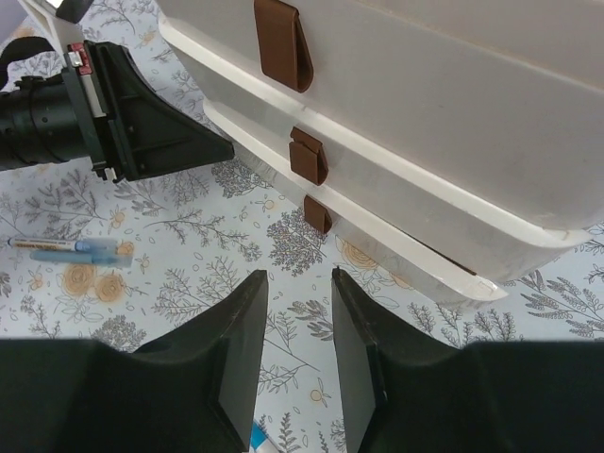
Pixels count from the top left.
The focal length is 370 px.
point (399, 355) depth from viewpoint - 7 cm
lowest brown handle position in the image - (318, 214)
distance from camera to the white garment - not in this picture
